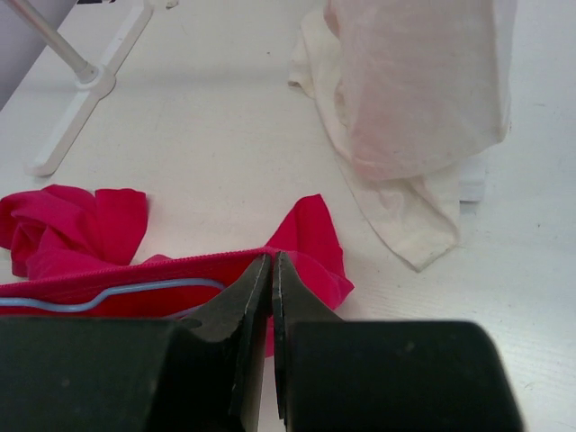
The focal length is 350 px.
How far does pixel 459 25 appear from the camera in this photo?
167 mm

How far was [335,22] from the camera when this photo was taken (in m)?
0.260

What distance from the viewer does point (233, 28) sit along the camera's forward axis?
22.14 inches

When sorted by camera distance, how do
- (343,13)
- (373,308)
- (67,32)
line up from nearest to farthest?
(343,13) → (373,308) → (67,32)

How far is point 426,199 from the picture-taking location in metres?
0.335

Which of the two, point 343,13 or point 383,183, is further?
point 383,183

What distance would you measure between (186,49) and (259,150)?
0.262 meters

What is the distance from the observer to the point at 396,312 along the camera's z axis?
0.327m

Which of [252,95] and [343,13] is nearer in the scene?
[343,13]

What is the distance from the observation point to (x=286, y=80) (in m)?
0.484

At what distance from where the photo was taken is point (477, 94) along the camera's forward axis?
204 millimetres

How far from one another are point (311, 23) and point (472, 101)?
35.1 cm

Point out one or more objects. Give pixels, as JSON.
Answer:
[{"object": "wire", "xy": [155, 285]}]

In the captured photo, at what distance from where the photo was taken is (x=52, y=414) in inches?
1.14

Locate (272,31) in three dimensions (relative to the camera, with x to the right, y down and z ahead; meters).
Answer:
(-0.024, -0.288, 0.533)

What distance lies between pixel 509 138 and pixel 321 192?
0.669ft

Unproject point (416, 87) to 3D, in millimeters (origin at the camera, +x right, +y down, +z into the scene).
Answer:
(76, -79, 207)

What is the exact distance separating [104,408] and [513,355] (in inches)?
13.48
